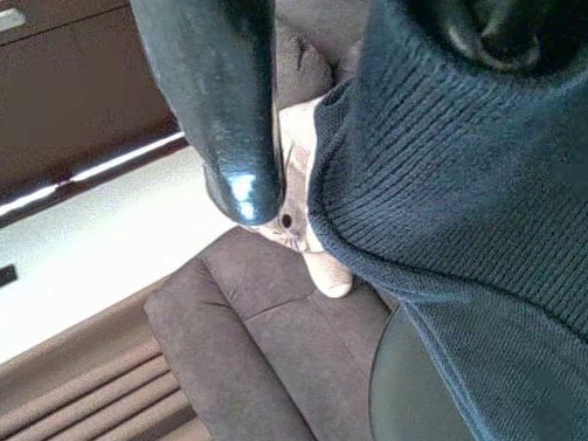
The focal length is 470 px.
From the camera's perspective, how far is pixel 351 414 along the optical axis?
2.793 feet

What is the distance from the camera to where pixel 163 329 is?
107.1 centimetres

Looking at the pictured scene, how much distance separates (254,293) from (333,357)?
0.229 metres

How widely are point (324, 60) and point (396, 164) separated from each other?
751 millimetres

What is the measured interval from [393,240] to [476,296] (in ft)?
0.057

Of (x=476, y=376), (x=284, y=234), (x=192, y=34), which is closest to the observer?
(x=192, y=34)

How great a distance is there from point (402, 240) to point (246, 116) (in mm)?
34

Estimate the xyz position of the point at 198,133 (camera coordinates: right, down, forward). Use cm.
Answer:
(-1.4, -1.2, 6.7)

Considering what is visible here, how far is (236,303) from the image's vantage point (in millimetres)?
1029

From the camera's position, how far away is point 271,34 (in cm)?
6.1

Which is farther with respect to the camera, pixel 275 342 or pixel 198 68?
pixel 275 342

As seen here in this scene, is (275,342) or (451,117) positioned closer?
(451,117)

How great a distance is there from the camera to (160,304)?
108.8cm

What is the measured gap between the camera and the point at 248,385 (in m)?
0.951

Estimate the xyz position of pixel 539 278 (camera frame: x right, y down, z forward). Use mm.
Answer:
(40, 10, 75)

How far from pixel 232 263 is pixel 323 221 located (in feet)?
3.230

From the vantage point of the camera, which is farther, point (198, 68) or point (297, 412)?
point (297, 412)

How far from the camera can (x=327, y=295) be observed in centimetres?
93.0

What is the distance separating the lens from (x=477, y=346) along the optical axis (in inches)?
3.45

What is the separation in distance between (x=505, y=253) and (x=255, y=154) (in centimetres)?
4.3

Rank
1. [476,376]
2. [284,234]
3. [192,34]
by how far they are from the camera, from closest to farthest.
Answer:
1. [192,34]
2. [476,376]
3. [284,234]

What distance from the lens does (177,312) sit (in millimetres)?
1059

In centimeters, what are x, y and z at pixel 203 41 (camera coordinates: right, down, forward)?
(-1.1, -2.2, 5.8)
